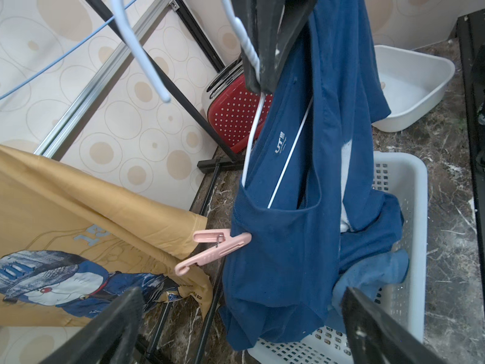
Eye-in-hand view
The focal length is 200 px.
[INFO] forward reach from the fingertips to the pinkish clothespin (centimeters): 9
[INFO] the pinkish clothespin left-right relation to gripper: left
